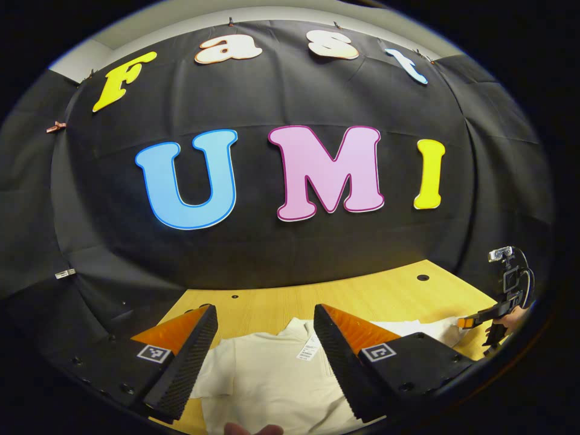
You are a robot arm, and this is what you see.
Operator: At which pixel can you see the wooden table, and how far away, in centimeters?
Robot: (374, 296), 57 cm
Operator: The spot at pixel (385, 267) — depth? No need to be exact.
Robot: 70 cm
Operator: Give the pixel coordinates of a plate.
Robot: Can't see any plate
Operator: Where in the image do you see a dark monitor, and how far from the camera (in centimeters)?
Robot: Not in view
